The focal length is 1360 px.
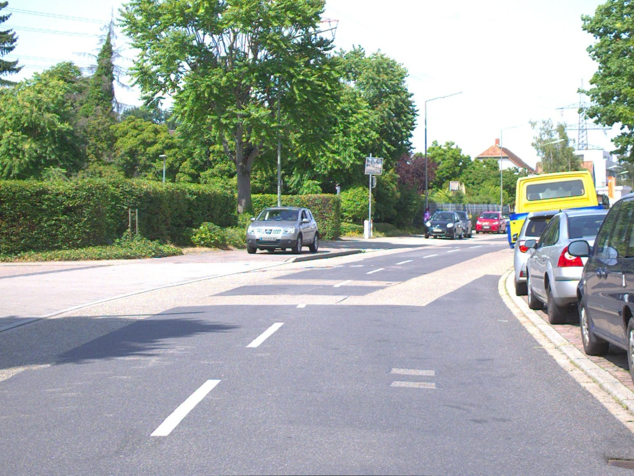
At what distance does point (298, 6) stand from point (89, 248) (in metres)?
17.7

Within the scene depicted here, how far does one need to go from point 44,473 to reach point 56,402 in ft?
8.61

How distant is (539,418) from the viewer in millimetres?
9901

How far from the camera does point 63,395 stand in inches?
419

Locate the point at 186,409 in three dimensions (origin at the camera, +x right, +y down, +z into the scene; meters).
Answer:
(-0.95, 1.24, 9.88)

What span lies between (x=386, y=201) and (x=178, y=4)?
24015 mm

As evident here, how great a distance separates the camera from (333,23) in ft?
179

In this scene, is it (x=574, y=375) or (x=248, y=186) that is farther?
(x=248, y=186)

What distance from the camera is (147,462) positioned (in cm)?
786

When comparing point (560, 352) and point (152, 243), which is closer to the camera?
point (560, 352)

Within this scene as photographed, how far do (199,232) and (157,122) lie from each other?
31082mm

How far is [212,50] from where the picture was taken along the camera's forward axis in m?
54.2

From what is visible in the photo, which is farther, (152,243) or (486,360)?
(152,243)

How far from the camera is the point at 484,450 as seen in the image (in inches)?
344

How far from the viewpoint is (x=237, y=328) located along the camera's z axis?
16.1m

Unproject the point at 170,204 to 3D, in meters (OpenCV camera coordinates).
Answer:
(-5.08, -1.14, 46.93)

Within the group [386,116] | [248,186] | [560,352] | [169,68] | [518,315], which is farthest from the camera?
[386,116]

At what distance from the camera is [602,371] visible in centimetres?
1267

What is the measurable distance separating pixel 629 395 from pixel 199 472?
4771mm

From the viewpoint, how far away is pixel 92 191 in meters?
41.0

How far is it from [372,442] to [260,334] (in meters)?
6.98

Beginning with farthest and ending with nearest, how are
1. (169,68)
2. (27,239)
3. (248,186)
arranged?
(248,186)
(169,68)
(27,239)

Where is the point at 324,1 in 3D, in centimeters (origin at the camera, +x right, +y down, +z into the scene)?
(31, -941, 5446)
